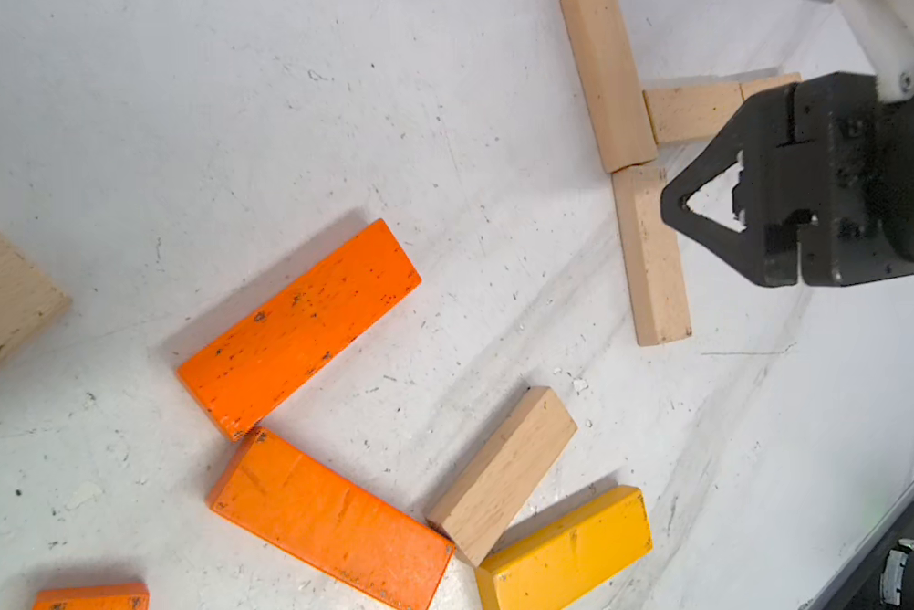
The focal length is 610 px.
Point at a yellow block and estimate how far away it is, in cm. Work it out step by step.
Position in the image: (555, 565)
Edges: (545, 527), (584, 594)
Span in pixels = sqrt((584 - 545)**2 + (594 - 527)**2) = 78 px
Real span ~ 3.5 cm
Depth = focal length * real span / span in pixels = 610 * 3.5 / 78 = 27.4 cm
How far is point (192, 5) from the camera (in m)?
0.221
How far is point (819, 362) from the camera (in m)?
0.426
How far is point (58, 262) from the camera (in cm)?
19.1
